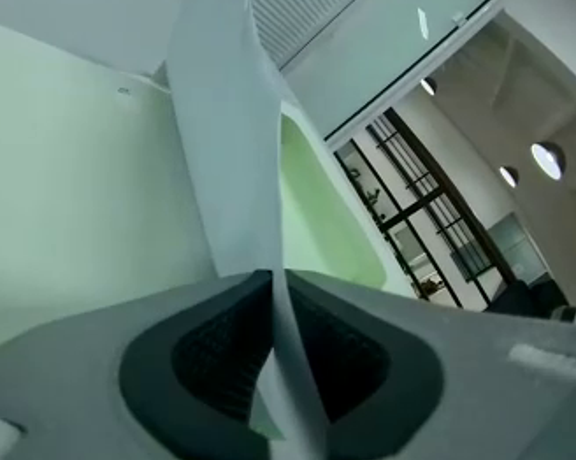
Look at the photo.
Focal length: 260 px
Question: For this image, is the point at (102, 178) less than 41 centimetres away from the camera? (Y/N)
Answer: Y.

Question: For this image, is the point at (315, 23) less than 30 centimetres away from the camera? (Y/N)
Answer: N.

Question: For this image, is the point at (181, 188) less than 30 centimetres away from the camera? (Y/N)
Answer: Y.

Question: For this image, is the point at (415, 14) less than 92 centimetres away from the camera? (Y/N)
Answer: N.

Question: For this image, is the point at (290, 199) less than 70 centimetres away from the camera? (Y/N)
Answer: Y.

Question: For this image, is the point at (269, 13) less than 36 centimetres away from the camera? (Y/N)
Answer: N.

